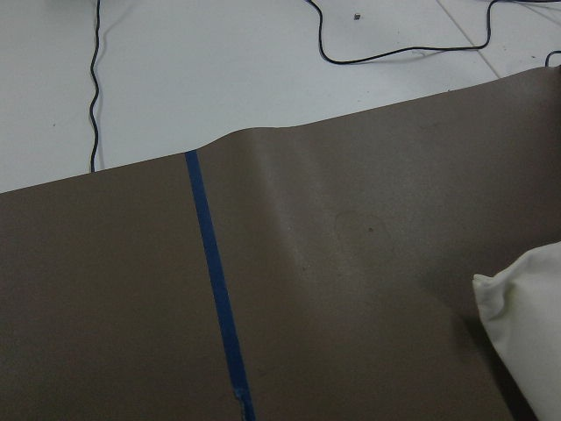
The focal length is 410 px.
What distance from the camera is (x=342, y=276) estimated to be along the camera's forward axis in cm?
29.4

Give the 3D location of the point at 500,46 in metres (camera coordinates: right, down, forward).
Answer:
(0.306, -0.233, 0.567)

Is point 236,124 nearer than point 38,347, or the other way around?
point 38,347

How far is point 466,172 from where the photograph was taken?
1.107 ft

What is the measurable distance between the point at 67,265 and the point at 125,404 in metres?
0.11

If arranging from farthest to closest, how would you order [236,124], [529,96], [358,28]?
[358,28]
[236,124]
[529,96]

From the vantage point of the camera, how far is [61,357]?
0.27 m

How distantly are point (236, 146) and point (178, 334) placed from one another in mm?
163

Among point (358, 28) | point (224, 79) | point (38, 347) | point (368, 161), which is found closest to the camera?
point (38, 347)

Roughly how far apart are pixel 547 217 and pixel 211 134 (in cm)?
35.8

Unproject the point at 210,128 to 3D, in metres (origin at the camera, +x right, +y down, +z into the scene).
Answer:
(-0.087, -0.104, 0.504)

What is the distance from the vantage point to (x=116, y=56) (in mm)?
577

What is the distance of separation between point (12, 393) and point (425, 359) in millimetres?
267

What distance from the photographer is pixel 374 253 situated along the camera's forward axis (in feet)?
0.99

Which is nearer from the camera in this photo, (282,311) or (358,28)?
(282,311)

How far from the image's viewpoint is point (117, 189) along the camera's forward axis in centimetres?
33.8

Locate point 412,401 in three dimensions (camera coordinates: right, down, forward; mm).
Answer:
(81, 116, 252)

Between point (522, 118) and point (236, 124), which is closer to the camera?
point (522, 118)

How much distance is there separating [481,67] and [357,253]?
396 mm

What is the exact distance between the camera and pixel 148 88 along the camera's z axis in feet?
1.78

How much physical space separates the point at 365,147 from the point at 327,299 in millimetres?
141

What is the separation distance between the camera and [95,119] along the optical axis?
516 mm

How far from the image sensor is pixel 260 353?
26.8 cm
